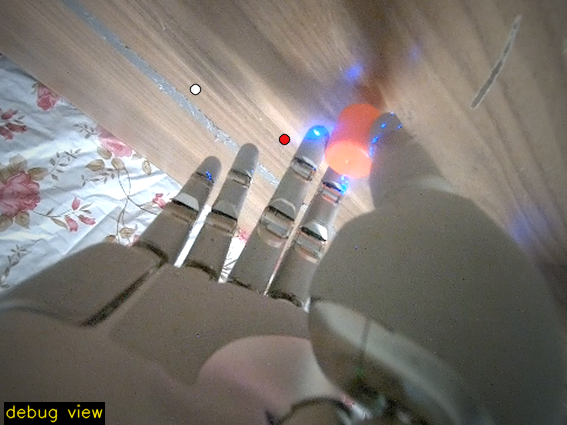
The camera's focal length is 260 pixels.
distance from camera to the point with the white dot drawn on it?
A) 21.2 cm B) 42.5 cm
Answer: A)
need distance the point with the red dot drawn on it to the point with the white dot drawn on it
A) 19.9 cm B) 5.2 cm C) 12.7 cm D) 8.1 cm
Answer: D)
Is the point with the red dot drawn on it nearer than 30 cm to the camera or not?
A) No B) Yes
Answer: B)
